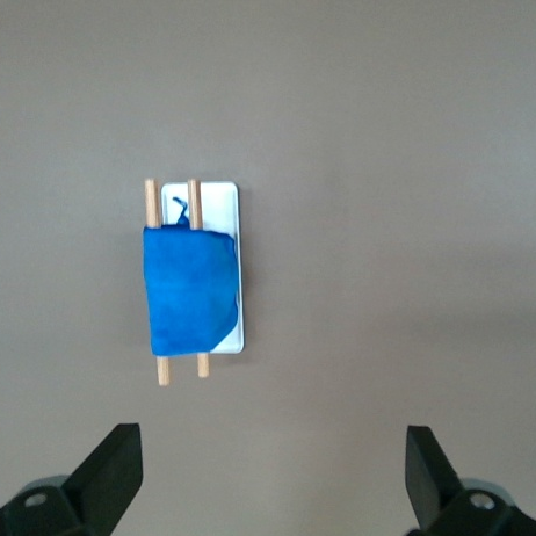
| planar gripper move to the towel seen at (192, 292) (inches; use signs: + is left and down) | +4.7, -0.8 |
